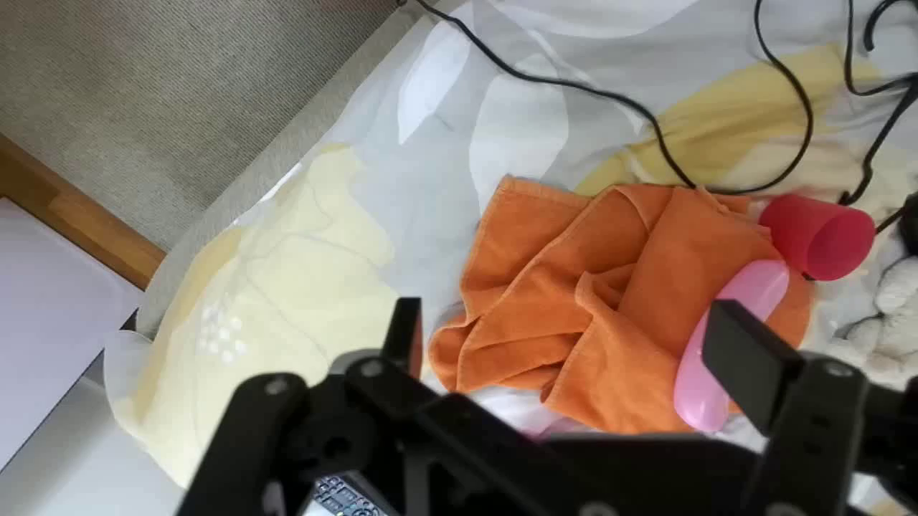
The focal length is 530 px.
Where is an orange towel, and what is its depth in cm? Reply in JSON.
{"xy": [597, 273], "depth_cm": 56.4}
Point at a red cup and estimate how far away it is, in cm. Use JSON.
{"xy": [820, 230], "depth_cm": 50.7}
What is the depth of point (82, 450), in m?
1.031
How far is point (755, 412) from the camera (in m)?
0.132
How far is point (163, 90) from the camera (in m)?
1.042
